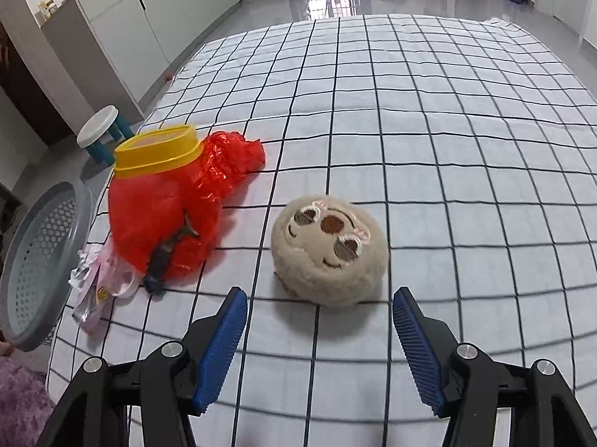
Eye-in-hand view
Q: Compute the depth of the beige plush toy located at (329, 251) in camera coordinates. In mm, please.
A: Looks like 158 millimeters.
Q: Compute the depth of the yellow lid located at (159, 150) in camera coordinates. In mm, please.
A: Looks like 165 millimeters.
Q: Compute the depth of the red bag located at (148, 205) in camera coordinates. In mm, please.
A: Looks like 180 millimeters.
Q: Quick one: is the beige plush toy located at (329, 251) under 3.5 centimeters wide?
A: no
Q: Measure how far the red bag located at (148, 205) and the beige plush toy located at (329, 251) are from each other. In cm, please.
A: About 13.4 centimeters apart.
